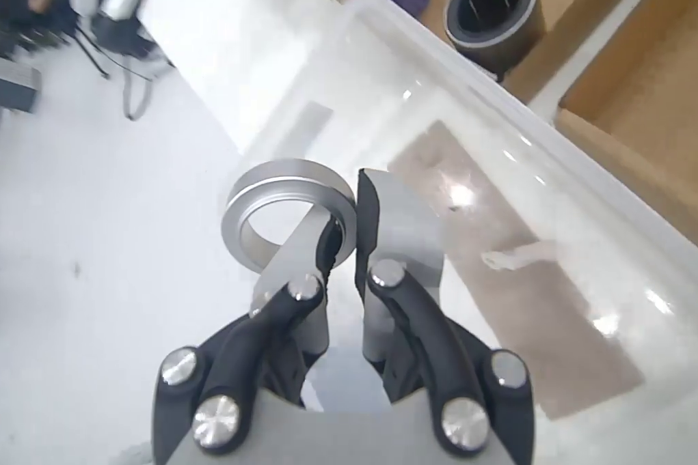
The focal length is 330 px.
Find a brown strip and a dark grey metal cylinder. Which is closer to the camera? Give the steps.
Brown strip: at (532, 306), depth ~ 21.1 cm
Dark grey metal cylinder: at (493, 13), depth ~ 18.5 cm
Compare the depths: 18.5 < 21.1
Closer: dark grey metal cylinder
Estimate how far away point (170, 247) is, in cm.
177.8
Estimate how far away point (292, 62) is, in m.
0.37
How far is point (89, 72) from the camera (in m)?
2.78
